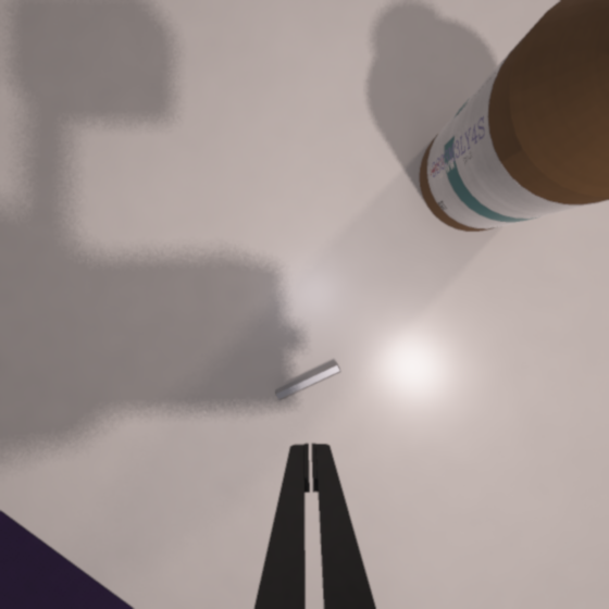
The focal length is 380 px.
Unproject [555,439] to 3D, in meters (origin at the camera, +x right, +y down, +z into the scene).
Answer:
(0.138, 0.075, 0.211)

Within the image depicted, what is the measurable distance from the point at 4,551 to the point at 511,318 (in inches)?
58.11

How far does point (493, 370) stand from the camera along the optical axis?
208 mm

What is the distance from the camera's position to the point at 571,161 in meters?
0.103

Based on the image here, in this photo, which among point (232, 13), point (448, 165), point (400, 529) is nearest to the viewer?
point (448, 165)

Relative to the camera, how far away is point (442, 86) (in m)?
0.197

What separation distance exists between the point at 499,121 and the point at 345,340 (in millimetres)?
126

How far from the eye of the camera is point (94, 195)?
0.206m

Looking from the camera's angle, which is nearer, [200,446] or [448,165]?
[448,165]

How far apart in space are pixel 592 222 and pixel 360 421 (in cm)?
16.2

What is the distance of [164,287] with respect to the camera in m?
0.209

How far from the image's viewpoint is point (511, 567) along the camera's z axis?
217mm

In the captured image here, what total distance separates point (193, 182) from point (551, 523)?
10.78 inches

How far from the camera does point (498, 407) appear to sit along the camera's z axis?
0.210 meters

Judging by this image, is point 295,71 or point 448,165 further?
point 295,71

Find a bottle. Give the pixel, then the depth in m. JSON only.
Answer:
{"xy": [529, 128], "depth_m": 0.106}

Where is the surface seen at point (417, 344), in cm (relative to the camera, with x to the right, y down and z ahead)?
(6.1, 2.2, 20.8)

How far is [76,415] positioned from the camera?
0.217 metres
